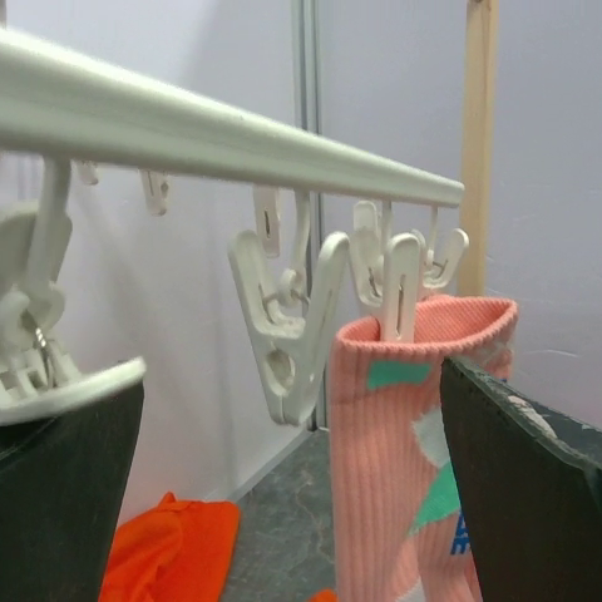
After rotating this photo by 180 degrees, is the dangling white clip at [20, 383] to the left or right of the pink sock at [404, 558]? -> right
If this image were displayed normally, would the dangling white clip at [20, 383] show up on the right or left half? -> left
